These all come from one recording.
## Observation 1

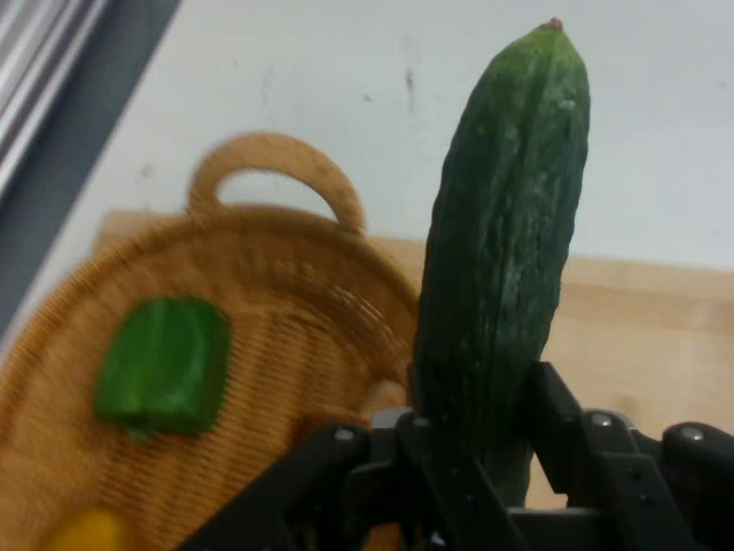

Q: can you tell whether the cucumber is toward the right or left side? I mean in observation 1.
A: right
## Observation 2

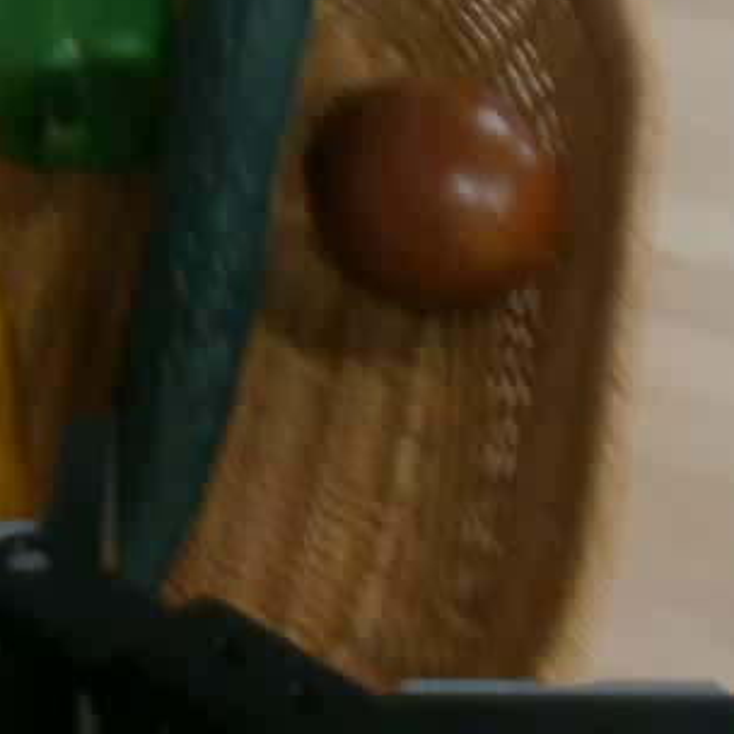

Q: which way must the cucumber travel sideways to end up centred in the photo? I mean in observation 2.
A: right
